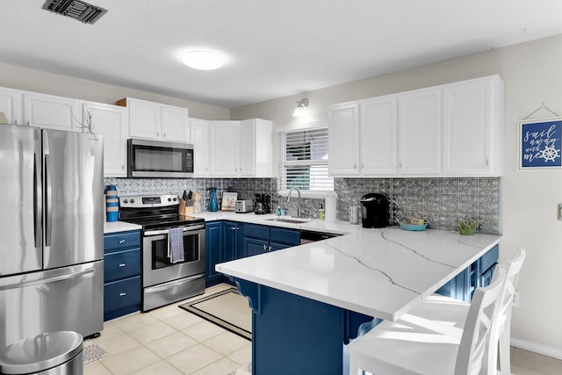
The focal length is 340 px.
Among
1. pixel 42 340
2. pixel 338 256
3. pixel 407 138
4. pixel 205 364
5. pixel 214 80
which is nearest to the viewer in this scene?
pixel 42 340

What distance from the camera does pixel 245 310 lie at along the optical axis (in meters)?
3.51

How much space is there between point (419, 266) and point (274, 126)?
3.17m

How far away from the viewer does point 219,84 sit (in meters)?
3.94

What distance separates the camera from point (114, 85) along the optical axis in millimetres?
3896

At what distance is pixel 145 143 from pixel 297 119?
6.07 ft

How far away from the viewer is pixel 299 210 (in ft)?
14.1

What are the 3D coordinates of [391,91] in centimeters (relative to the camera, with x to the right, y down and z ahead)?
(113, -98, 346)

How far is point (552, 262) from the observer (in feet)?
8.55

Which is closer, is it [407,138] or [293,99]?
[407,138]

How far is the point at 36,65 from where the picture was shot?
10.6 feet

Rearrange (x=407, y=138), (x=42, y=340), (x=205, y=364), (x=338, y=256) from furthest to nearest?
(x=407, y=138) > (x=205, y=364) > (x=338, y=256) > (x=42, y=340)

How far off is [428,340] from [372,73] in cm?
274

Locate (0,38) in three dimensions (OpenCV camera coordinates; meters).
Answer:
(-2.18, -1.16, 2.63)

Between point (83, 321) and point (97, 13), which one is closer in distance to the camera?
point (97, 13)

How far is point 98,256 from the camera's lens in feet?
9.57

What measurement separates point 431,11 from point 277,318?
2.15 m

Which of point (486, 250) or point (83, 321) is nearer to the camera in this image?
point (486, 250)

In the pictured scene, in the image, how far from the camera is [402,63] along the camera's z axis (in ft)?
10.5

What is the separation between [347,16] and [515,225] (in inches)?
83.6

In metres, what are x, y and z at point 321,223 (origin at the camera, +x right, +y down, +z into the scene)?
(0.45, 0.39, 3.70)

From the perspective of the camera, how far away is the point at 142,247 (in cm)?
344

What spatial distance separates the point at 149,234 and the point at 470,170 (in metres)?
3.02
